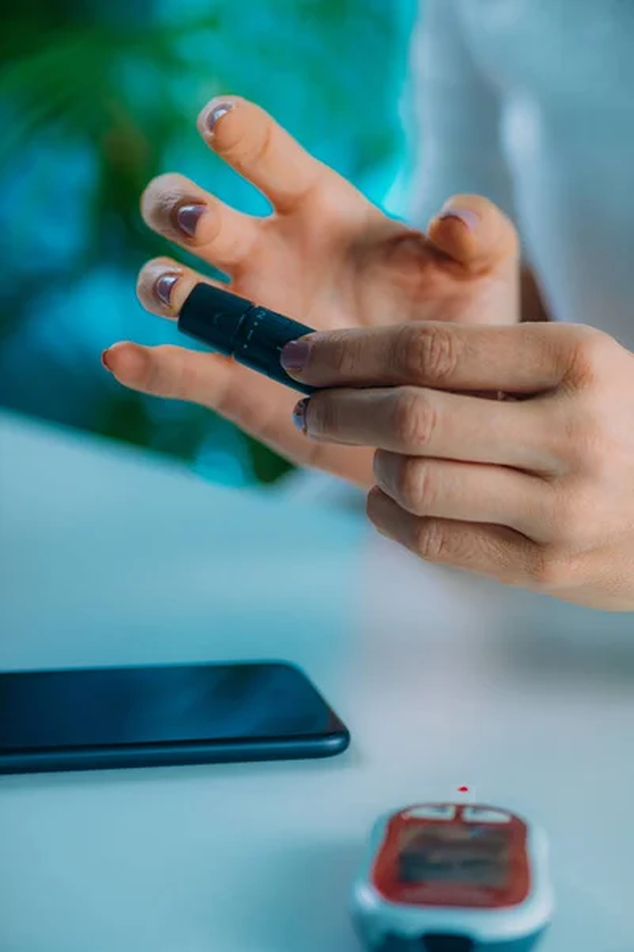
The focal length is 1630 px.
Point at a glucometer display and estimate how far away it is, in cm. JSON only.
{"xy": [454, 856], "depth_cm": 40.3}
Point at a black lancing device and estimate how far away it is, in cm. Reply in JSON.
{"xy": [241, 330], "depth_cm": 52.6}
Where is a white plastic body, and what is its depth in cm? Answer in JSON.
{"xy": [454, 919], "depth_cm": 37.9}
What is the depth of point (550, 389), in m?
0.497
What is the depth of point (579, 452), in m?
0.494
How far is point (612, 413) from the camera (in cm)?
49.8
